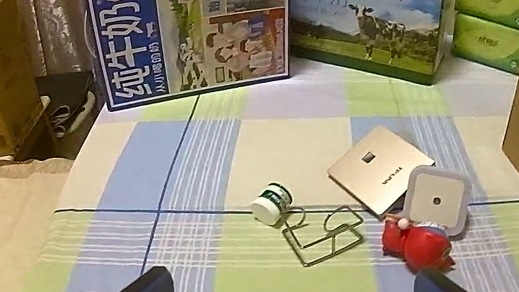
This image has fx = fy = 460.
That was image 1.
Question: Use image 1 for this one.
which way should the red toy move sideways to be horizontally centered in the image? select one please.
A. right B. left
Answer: B

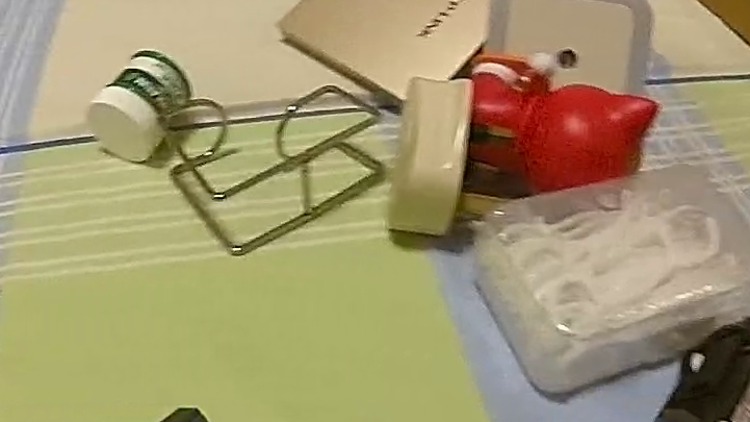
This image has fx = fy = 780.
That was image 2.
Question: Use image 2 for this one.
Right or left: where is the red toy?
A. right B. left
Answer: A

